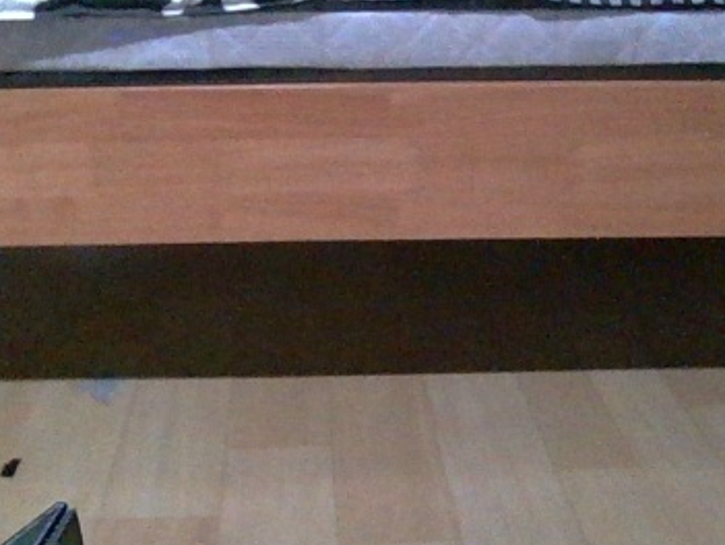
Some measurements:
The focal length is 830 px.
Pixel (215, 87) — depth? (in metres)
0.815
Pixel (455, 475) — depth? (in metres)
0.928
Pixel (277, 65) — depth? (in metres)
0.831
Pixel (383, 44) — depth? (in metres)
0.830
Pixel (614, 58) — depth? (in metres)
0.858
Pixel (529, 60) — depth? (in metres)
0.850
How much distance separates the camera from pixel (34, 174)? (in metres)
0.827
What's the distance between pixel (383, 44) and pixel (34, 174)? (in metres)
0.370
